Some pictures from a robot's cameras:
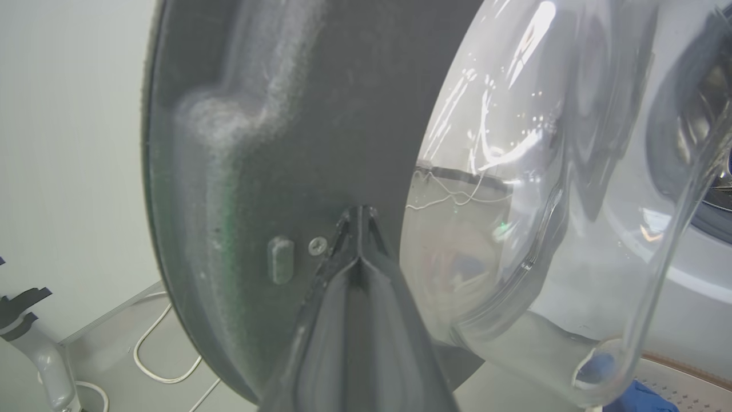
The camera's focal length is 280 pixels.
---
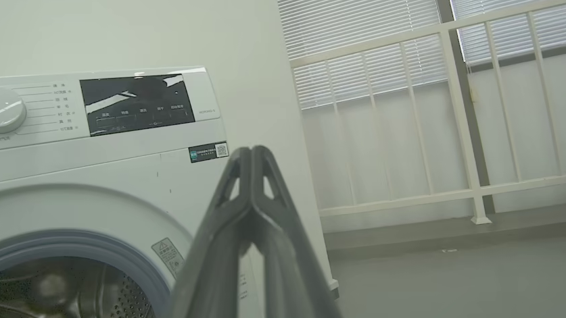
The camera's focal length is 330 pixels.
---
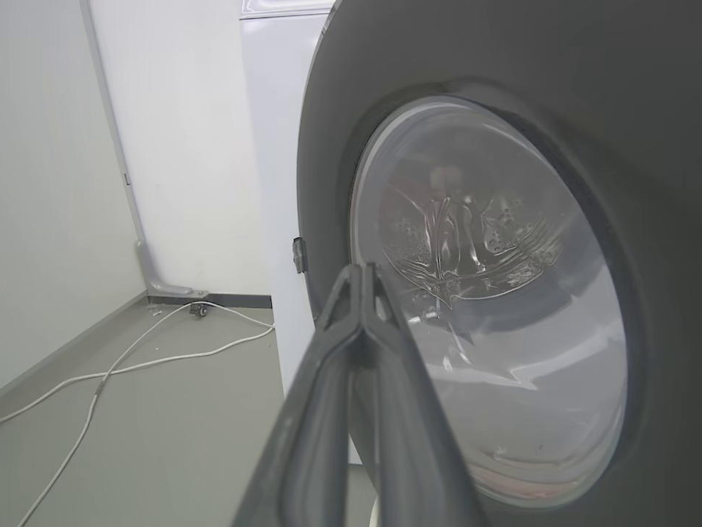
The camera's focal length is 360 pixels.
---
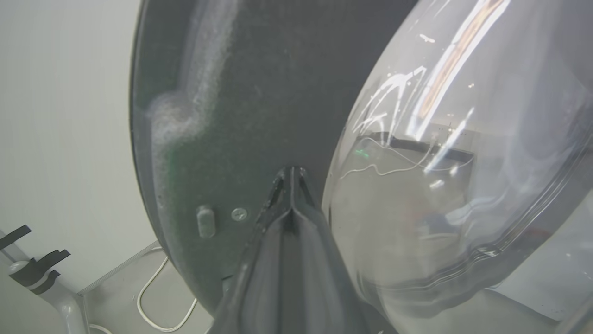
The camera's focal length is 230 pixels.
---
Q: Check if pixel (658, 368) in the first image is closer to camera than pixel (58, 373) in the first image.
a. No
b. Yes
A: b
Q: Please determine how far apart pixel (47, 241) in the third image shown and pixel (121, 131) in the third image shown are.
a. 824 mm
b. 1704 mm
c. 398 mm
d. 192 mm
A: c
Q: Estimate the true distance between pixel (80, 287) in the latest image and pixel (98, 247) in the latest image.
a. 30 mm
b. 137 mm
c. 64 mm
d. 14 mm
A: b
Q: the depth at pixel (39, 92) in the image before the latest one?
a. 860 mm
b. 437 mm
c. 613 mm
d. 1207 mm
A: a
